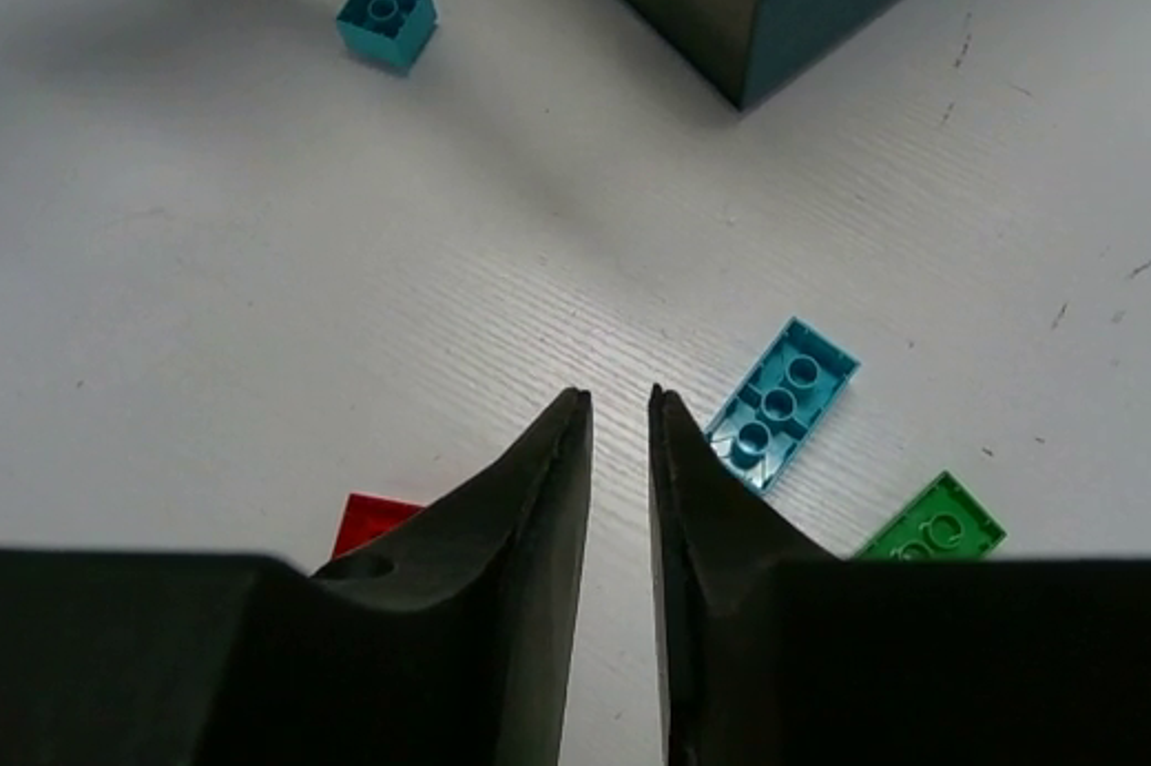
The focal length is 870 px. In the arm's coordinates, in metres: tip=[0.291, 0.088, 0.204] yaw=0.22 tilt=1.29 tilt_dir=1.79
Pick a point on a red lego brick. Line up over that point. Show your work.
Red lego brick: at (368, 516)
Going straight down, the gripper lands at: (630, 557)
Gap right in the image: about -0.094 m
Gap up in the image: about 0.010 m
Image right, in the arm's axes = (cos(yaw), sin(yaw)) = (cos(0.22), sin(0.22)) = (0.976, 0.218)
Image up, in the arm's axes = (-sin(yaw), cos(yaw)) = (-0.218, 0.976)
Move = gap right * image right + gap up * image up = -0.094 * (0.976, 0.218) + 0.010 * (-0.218, 0.976) = (-0.094, -0.011) m
Goal = tip + move = (0.291, 0.088) + (-0.094, -0.011) = (0.197, 0.077) m
Distance to move = sqrt((-0.094)^2 + (-0.011)^2) = 0.095 m
Lined up already (within 0.02 m)? 0.095 >= 0.02, so no
